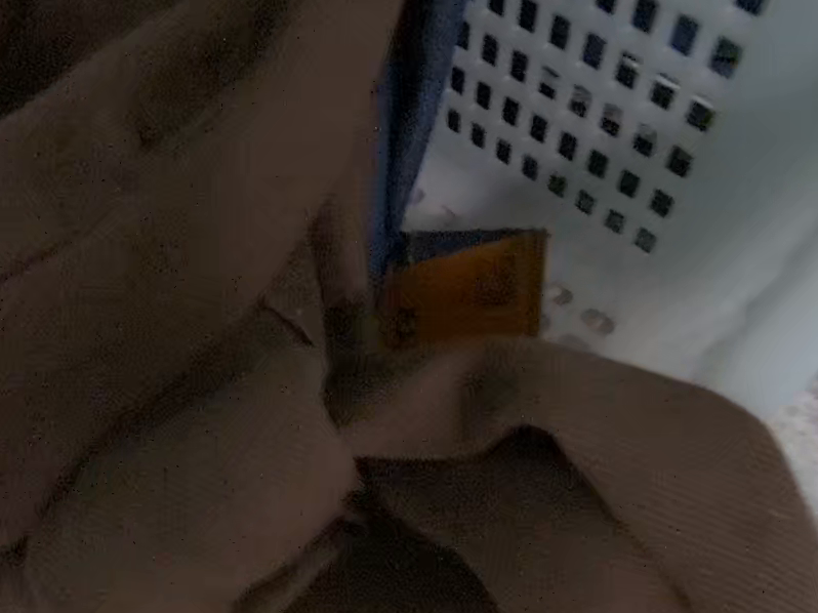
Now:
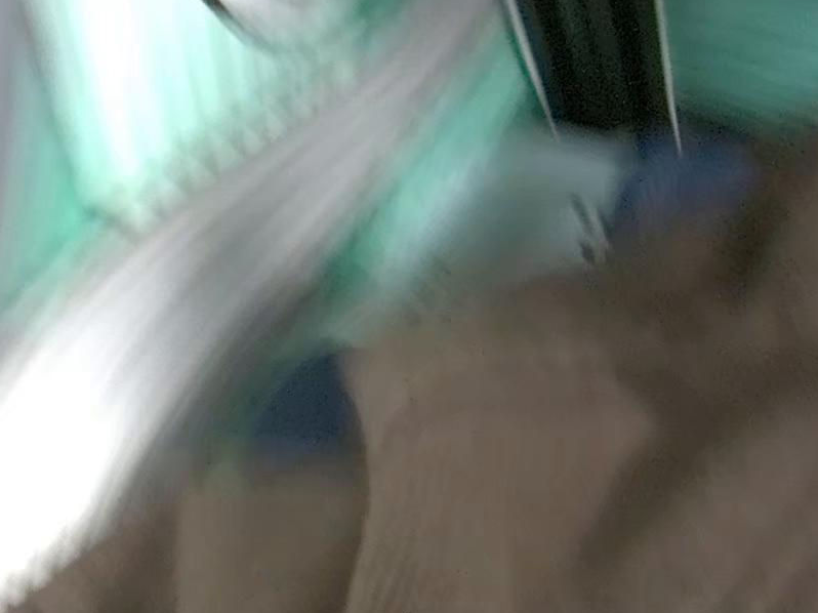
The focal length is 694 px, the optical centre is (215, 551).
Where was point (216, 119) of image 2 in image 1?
out of view
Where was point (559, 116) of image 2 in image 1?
out of view
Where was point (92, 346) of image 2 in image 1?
out of view
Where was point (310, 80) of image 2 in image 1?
out of view
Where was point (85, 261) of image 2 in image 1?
out of view
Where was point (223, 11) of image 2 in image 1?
out of view
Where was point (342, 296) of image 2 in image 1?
out of view
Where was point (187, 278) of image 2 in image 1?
out of view
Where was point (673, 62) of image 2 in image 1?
out of view
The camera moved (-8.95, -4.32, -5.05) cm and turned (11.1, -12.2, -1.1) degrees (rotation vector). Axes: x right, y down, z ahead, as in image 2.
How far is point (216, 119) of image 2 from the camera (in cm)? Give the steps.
In image 1: out of view, so can't triangulate
Depth by eye ≈ 23.0 cm
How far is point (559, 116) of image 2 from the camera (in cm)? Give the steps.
In image 1: out of view, so can't triangulate
Depth by eye ≈ 28.0 cm
